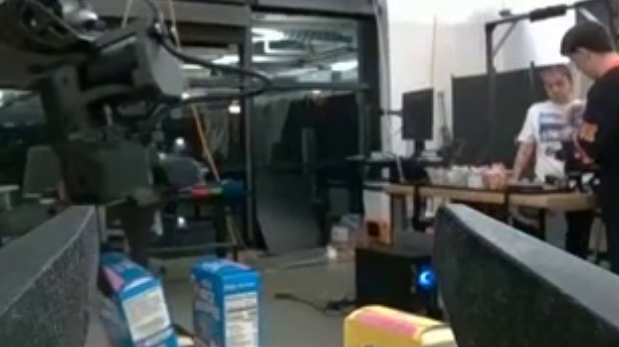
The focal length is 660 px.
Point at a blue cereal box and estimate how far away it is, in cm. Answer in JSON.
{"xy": [226, 281], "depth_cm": 64.2}
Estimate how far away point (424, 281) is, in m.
3.30
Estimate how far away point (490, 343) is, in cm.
8.9
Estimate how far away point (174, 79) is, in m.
0.57
